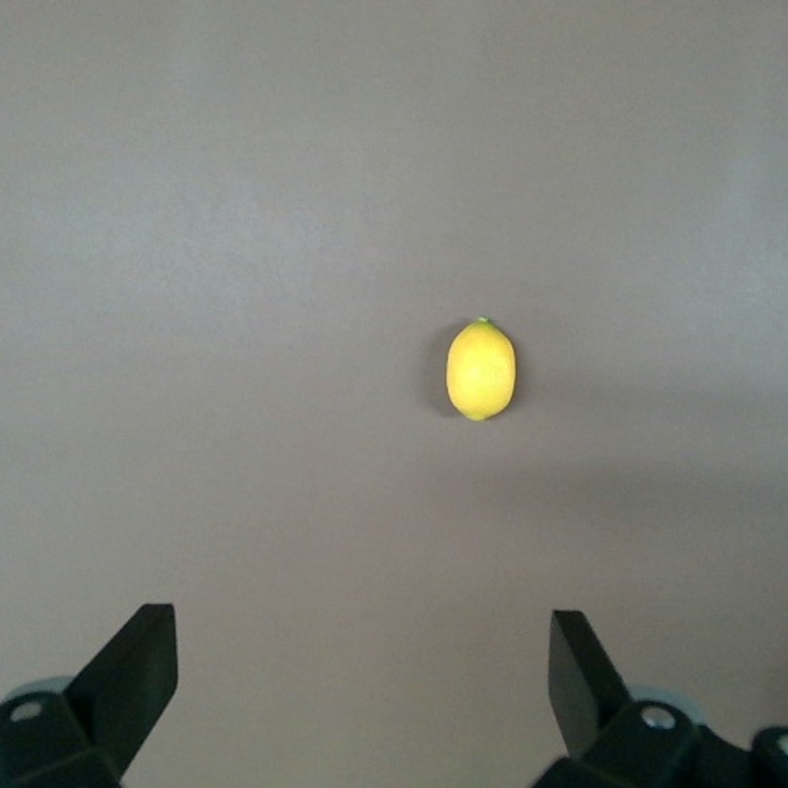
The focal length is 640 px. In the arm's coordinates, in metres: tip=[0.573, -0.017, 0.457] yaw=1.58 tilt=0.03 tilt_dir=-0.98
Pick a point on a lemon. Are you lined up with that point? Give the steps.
Lemon: pixel (481, 361)
Spot straight below the gripper: (405, 415)
Error right in the picture ≈ 0.069 m
Error up in the picture ≈ 0.053 m
Picture right, in the arm's axes = (cos(yaw), sin(yaw)) = (cos(1.58), sin(1.58)) = (-0.009, 1.000)
Picture up, in the arm's axes = (-sin(yaw), cos(yaw)) = (-1.000, -0.009)
Move = error right * picture right + error up * picture up = 0.069 * (-0.009, 1.000) + 0.053 * (-1.000, -0.009) = (-0.054, 0.069) m
Target = tip + move = (0.573, -0.017) + (-0.054, 0.069) = (0.519, 0.052) m
Length of the move = sqrt((-0.054)^2 + 0.069^2) = 0.088 m
Lined up (within 0.02 m)? 0.088 >= 0.02, so no
